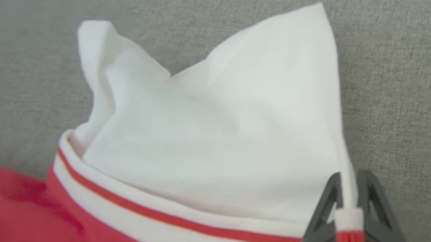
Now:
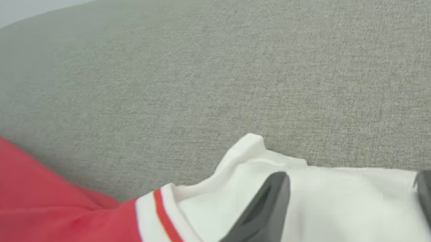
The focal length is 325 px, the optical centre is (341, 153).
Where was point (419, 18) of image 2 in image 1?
[388, 107]
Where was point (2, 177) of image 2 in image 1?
out of view
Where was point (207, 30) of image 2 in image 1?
[54, 64]
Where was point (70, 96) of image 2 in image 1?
out of view
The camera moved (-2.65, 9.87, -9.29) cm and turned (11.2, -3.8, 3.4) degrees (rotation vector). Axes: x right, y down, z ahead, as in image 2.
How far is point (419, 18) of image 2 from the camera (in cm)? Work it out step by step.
Match in image 1: (388, 107)
Lens distortion: small
With the camera's turn undone = (388, 107) rotated by (-11.2, 3.8, -3.4) degrees = (409, 167)
Disparity in y = 167 − 18 = 149 px
Pixels from centre = 167 − 153 = 14 px
Depth = (focal length × move down − pixels from centre × move ahead) / disparity = (325 × 9.87 − 14 × (-9.29)) / 149 = (3207.75 − (-130.06)) / 149 = 3337.81 / 149 = 22.4 cm
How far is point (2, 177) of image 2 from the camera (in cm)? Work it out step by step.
Match in image 1: out of view, so can't triangulate
Depth ≈ 19.7 cm
